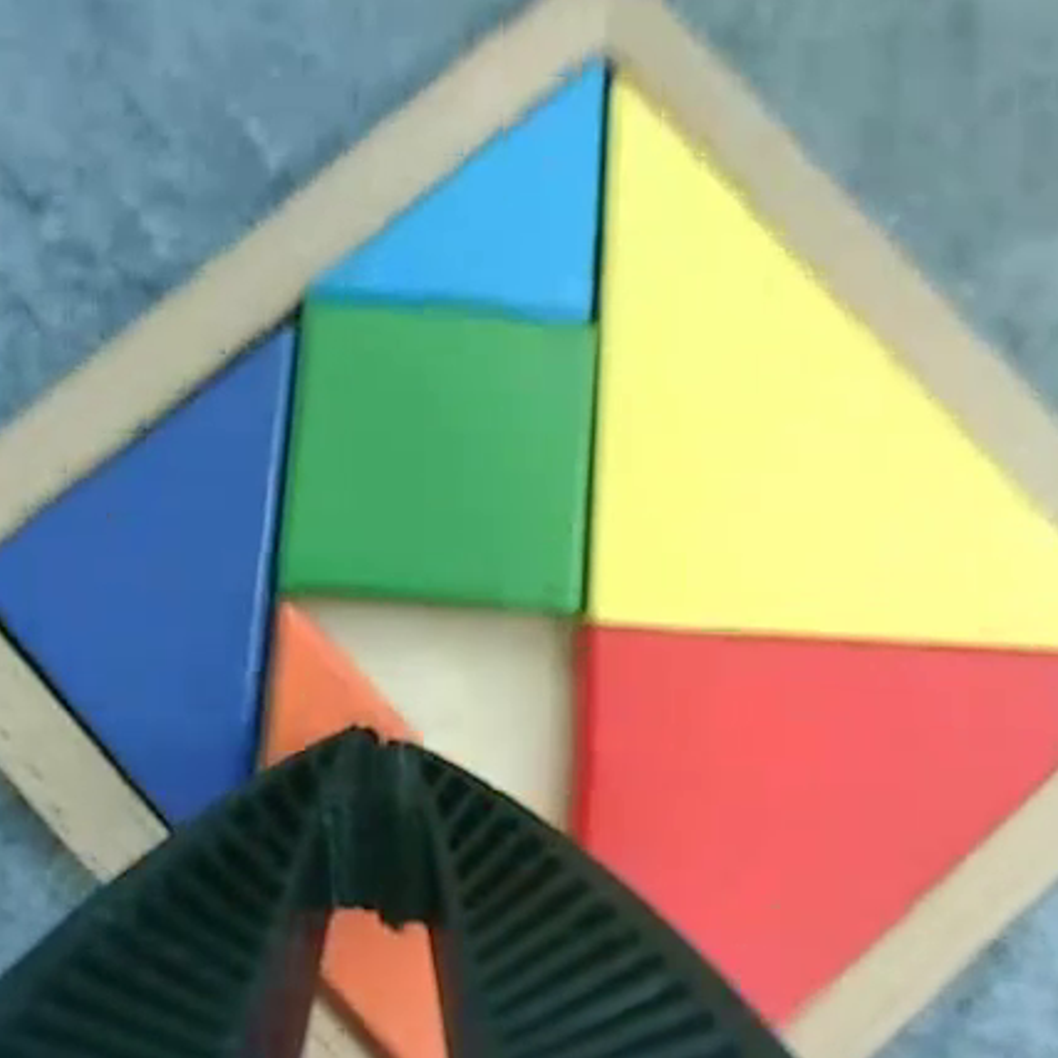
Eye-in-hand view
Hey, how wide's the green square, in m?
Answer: 0.035 meters
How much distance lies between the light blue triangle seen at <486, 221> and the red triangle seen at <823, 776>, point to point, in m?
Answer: 0.077 meters
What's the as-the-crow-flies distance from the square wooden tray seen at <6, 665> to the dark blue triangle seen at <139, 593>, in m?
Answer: 0.017 meters
